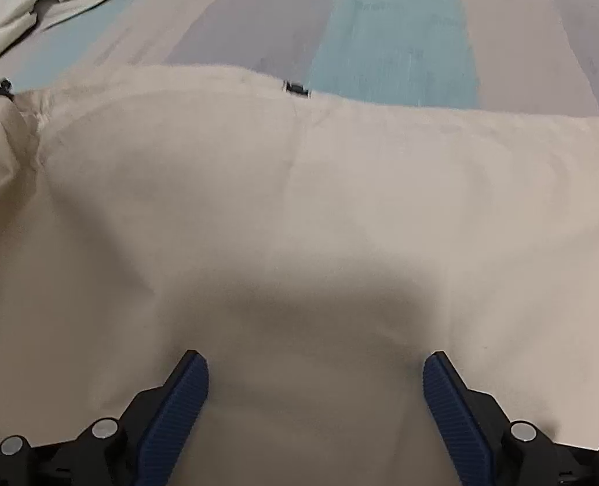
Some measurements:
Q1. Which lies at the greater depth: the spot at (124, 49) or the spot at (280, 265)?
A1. The spot at (124, 49).

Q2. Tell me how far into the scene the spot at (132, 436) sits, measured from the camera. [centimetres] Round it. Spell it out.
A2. Seven centimetres.

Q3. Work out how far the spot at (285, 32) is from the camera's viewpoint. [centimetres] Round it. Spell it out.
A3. Thirty centimetres.

